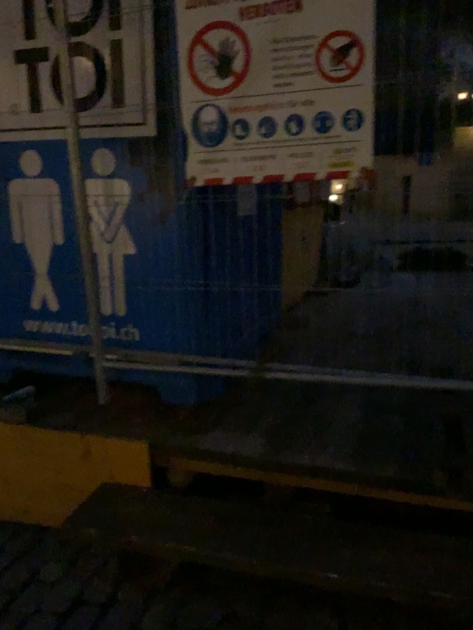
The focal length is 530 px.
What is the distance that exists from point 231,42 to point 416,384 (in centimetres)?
121

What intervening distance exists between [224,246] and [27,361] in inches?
38.2

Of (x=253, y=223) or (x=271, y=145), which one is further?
(x=253, y=223)

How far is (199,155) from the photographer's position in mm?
1724

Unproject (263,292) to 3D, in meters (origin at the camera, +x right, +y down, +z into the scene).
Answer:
(0.15, -0.08, 2.87)

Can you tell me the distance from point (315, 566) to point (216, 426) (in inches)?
27.0

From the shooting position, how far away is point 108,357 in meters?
2.06

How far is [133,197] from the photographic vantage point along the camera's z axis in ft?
6.33

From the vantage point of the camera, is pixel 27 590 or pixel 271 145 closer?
pixel 271 145

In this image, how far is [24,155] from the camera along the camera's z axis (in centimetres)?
204

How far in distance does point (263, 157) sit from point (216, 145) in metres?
0.16

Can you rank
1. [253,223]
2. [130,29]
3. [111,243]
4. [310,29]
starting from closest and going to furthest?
[310,29] → [130,29] → [111,243] → [253,223]

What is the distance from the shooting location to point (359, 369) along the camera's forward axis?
2797mm

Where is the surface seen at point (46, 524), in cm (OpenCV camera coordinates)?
(-79, 91, 221)

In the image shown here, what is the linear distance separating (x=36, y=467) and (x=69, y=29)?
5.50 ft

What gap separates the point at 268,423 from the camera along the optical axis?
2.09 meters

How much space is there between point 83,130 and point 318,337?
1.78 meters

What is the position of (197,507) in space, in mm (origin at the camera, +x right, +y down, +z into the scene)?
(-135, 698, 1849)

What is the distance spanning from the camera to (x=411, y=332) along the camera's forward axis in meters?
3.23

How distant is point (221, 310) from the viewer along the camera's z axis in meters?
2.19

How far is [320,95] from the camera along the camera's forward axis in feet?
5.14

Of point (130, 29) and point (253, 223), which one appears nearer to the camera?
point (130, 29)

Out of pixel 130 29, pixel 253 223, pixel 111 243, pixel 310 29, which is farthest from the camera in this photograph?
pixel 253 223
